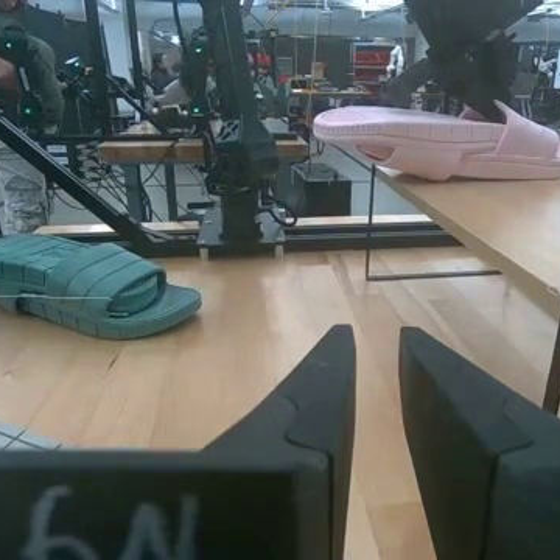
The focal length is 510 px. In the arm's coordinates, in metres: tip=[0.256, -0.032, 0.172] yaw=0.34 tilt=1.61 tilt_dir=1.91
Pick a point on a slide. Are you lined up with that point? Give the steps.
Slide: pixel (453, 139)
Where the gripper would land, going straight down: below the picture
Offset right in the picture ≈ 0.112 m
Offset up in the picture ≈ 0.410 m
Picture right, in the arm's axes = (cos(yaw), sin(yaw)) = (cos(0.34), sin(0.34)) = (0.943, 0.333)
Picture up, in the arm's axes = (-sin(yaw), cos(yaw)) = (-0.333, 0.943)
Move = offset right × picture right + offset up × picture up = 0.112 × (0.943, 0.333) + 0.410 × (-0.333, 0.943) = (-0.031, 0.424) m
Target = tip + move = (0.256, -0.032) + (-0.031, 0.424) = (0.225, 0.392) m
Length of the move = √((-0.031)² + 0.424²) = 0.425 m
Lined up (within 0.02 m)? 0.425 ≥ 0.02, so no
